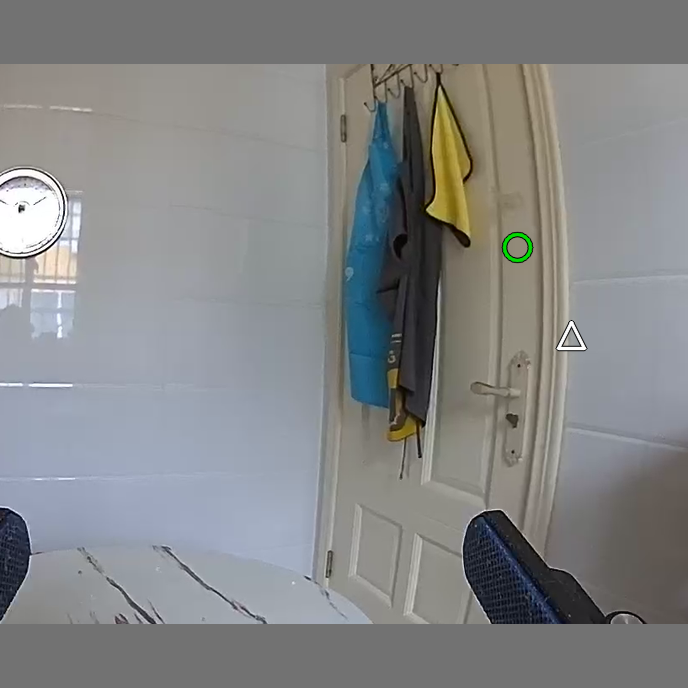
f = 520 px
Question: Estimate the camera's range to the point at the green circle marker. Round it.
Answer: 1.2 m

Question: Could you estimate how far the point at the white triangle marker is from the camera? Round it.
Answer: 1.0 m

